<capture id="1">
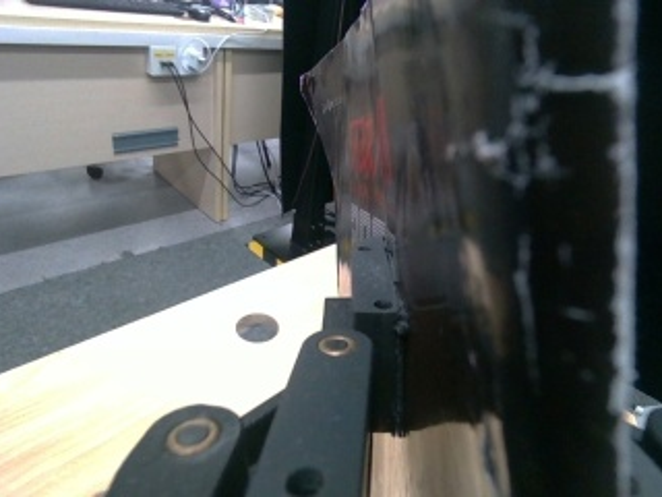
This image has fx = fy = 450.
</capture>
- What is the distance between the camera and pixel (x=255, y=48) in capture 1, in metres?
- about 1.60 m
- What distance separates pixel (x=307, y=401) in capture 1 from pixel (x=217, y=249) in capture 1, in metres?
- about 1.71 m
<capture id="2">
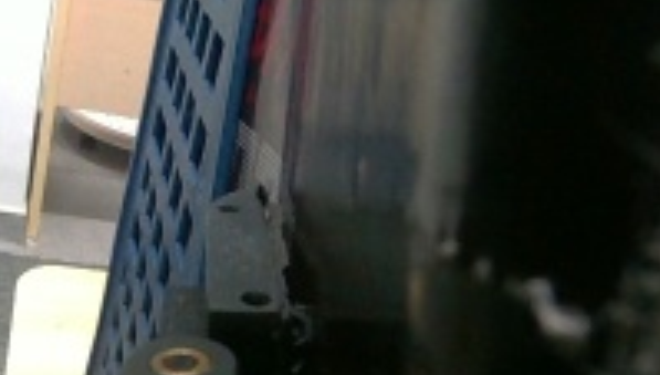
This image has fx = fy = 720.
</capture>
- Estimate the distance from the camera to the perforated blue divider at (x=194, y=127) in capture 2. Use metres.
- about 0.17 m
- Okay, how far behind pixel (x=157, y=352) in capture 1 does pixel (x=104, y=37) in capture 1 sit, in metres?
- about 0.80 m
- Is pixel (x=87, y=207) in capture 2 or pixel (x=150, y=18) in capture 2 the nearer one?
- pixel (x=150, y=18) in capture 2
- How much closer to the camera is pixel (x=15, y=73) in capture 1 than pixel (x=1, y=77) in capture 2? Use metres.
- 0.19 m
